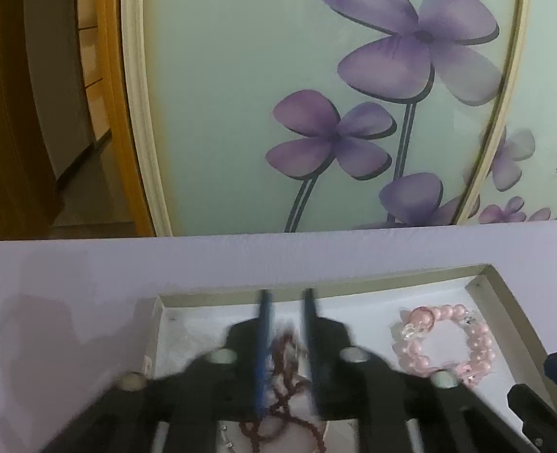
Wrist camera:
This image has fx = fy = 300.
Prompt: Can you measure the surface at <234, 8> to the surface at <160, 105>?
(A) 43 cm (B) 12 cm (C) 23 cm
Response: C

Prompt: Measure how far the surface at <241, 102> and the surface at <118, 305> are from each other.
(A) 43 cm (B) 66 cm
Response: A

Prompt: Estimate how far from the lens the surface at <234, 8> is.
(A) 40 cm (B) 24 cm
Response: A

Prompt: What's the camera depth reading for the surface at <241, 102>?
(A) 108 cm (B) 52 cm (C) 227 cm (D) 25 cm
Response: B

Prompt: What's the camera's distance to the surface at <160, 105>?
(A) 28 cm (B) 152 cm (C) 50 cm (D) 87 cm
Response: C

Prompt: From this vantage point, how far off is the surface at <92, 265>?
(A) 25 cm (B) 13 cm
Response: A

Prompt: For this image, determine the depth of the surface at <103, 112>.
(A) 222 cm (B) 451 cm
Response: A

